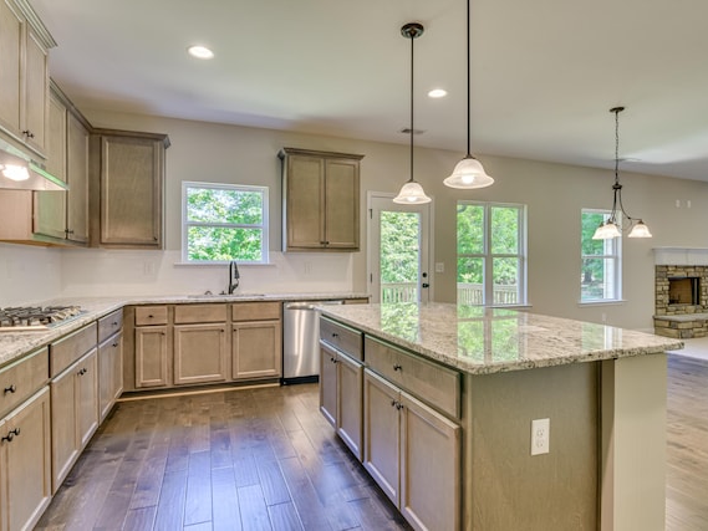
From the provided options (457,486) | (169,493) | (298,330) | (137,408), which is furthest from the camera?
(298,330)

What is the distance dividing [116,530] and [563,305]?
20.0 ft

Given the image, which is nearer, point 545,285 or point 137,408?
point 137,408

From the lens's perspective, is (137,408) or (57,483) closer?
(57,483)

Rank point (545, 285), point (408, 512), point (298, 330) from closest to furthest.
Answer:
point (408, 512) → point (298, 330) → point (545, 285)

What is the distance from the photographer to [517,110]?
13.4 feet

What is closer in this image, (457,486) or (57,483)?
(457,486)

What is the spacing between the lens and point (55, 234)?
9.98 ft

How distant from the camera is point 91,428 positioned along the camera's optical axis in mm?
2702

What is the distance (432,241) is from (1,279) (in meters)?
4.27

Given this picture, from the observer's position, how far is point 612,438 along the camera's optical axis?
1.62 meters

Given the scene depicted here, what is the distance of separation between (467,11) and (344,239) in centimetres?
260

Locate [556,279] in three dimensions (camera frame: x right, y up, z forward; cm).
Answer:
(304, -20, 625)

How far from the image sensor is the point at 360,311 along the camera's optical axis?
2.76m

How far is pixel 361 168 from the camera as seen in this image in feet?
16.8

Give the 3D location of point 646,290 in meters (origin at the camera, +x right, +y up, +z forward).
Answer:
(4.91, -0.42, 6.96)

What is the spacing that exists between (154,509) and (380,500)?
3.64ft

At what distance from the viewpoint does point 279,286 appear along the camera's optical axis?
15.4 ft

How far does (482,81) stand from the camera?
345 centimetres

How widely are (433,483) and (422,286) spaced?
390 cm

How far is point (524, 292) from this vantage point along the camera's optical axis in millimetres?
6066

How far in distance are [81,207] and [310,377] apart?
255 cm

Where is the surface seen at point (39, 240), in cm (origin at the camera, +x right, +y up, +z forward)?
(-207, 16, 282)
